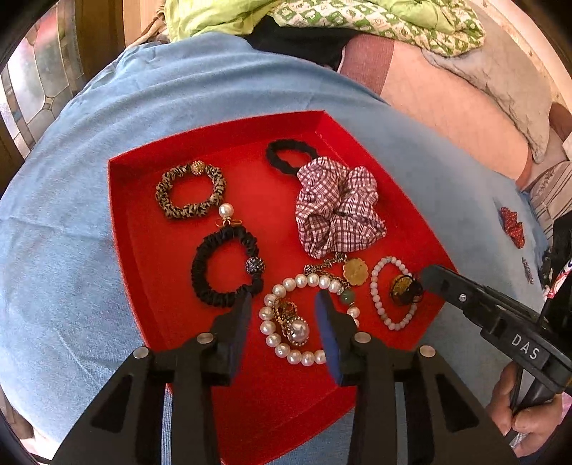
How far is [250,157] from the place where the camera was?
0.205 meters

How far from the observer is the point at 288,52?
37.8cm

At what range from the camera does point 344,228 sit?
16.2 cm

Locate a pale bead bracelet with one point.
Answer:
(384, 307)

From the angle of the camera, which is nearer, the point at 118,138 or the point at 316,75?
the point at 118,138

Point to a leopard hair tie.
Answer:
[189, 191]

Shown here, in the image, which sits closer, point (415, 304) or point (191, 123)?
point (415, 304)

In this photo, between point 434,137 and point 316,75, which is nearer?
point 316,75

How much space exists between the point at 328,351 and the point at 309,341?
0.061m

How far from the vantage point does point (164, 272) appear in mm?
138

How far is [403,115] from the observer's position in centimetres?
38.7

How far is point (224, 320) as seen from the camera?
0.093 meters

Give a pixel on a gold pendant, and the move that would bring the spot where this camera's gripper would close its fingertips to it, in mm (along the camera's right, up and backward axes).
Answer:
(355, 271), offset (58, 8, -40)

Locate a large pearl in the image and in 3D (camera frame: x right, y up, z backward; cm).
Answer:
(294, 327), at (0.7, -5.7, -13.2)

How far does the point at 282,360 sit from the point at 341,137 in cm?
22.5

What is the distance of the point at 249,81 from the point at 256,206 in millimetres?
251

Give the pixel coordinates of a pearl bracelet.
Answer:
[286,352]

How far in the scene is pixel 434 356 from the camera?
60 mm

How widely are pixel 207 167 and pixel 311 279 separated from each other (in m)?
0.128

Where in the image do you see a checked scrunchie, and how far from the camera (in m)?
[338,207], 0.169 m

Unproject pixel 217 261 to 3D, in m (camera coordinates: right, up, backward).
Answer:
(-0.048, -0.016, -0.151)

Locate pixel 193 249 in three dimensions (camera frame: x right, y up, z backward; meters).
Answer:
(-0.067, -0.007, -0.151)

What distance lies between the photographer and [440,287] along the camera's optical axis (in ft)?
0.402
